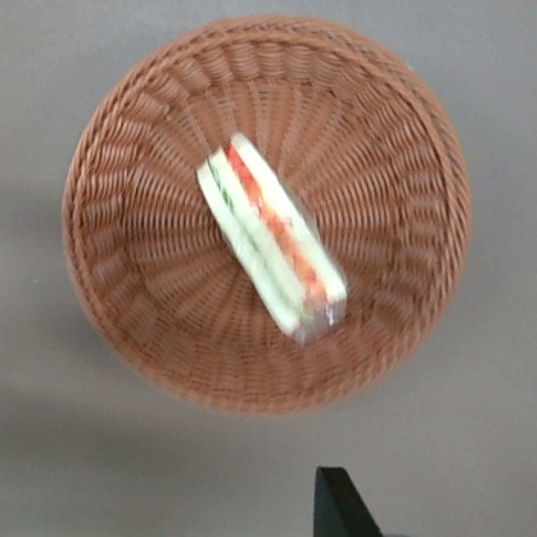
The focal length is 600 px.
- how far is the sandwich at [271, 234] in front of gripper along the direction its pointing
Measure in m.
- 0.239 m
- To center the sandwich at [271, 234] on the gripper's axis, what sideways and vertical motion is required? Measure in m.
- 0.068 m to the right, 0.046 m up
